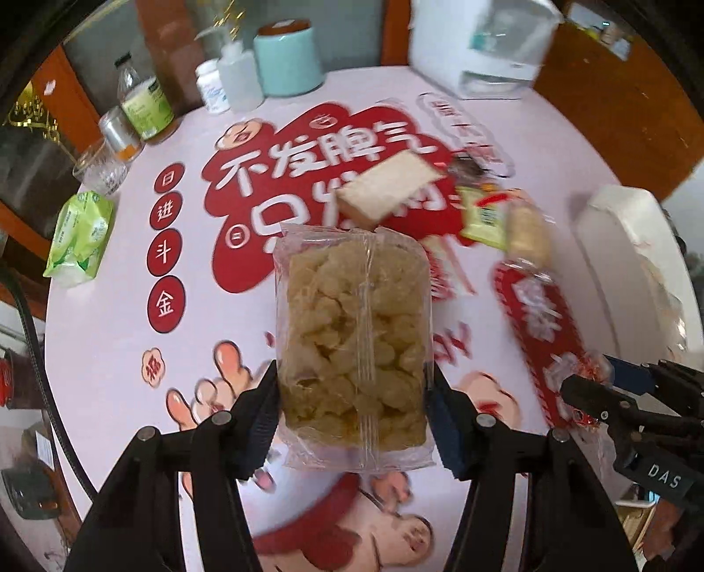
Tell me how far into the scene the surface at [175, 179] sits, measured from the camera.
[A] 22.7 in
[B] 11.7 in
B

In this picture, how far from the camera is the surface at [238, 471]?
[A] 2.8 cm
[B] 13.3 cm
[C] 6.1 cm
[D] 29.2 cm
C

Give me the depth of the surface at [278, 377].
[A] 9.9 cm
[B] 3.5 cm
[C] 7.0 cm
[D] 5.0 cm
A

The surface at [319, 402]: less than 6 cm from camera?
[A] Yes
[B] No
B

